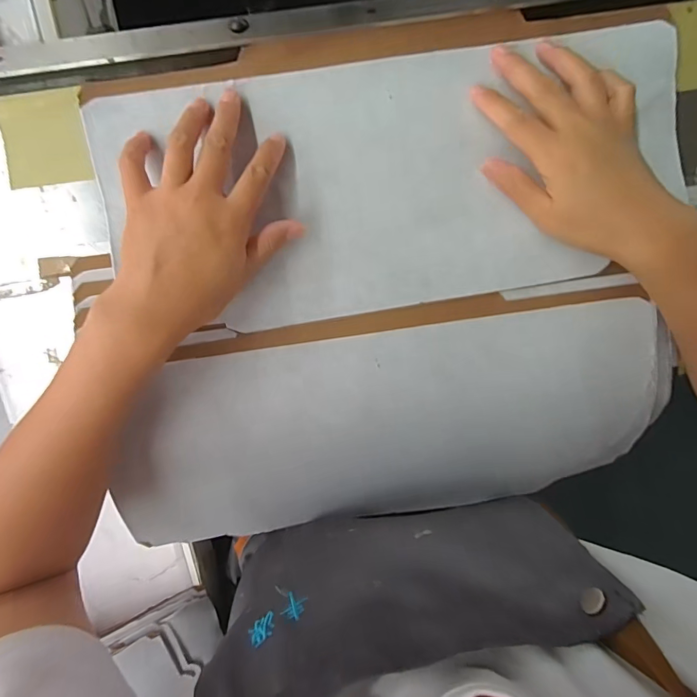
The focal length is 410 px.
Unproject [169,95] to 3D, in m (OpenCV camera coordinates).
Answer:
(-0.125, -0.176, 0.289)

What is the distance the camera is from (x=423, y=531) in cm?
29.3

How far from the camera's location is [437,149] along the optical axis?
11.90 inches

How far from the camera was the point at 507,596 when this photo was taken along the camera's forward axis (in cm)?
23.9

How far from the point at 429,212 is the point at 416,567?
0.808ft

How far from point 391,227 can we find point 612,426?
0.809ft

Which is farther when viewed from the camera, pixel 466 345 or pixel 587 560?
pixel 466 345

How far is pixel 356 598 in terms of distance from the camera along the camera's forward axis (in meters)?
0.25

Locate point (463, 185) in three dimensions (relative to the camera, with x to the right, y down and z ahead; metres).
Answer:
(0.085, -0.121, 0.307)

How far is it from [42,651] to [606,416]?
0.40m

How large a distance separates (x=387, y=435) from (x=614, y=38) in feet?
1.14

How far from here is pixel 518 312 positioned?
319mm

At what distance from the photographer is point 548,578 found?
244 millimetres

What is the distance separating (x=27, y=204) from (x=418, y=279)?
0.28 meters

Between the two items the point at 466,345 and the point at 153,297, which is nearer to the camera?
the point at 153,297

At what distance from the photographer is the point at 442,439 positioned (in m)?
0.33

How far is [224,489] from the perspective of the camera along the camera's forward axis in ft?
1.10

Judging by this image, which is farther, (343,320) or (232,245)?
(343,320)

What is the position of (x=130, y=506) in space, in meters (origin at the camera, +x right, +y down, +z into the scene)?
(-0.171, 0.124, 0.325)

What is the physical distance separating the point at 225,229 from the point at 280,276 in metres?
0.06

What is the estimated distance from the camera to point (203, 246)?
25.7 centimetres
